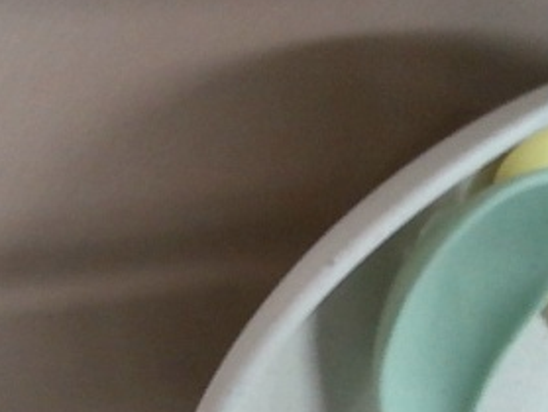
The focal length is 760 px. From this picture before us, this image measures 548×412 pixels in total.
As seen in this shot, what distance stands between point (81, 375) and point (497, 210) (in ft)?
0.343

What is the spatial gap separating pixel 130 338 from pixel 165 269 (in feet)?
0.067

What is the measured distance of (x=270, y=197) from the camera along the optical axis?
6.86 inches

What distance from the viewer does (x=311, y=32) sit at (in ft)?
0.531

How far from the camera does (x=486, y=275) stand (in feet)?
0.493

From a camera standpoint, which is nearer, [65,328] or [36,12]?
[36,12]

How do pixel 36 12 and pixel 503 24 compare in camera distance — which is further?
pixel 503 24

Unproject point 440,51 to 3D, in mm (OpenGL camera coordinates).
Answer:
(35, 32, -169)

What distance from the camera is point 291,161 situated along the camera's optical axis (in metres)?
0.172

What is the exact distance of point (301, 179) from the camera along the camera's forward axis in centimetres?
17.4

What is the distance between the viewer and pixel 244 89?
0.164 metres

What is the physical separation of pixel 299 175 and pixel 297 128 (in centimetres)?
1.1

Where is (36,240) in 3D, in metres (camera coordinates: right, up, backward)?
(-0.053, -0.008, -0.167)

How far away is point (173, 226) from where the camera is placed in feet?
0.565

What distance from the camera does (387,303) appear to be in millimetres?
153

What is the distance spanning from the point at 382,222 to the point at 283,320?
2.3 centimetres

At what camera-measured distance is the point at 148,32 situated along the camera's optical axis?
0.155 m

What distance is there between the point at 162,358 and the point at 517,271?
0.085 meters

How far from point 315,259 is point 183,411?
0.271ft

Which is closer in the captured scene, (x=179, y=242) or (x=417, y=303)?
(x=417, y=303)

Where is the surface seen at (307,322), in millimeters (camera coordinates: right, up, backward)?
(7, -23, -150)
